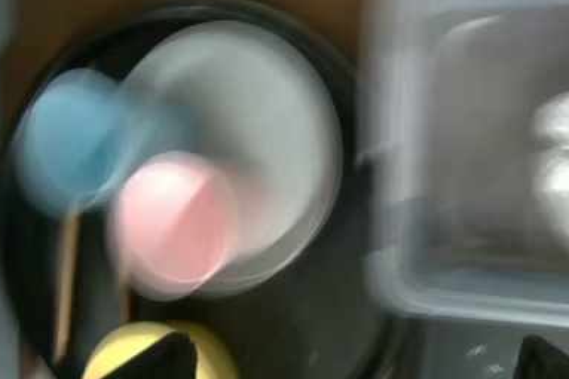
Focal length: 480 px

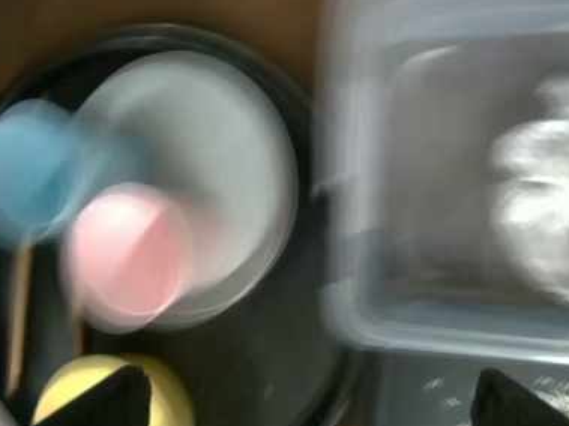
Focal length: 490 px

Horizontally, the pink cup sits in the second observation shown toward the left.
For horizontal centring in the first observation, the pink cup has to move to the right.
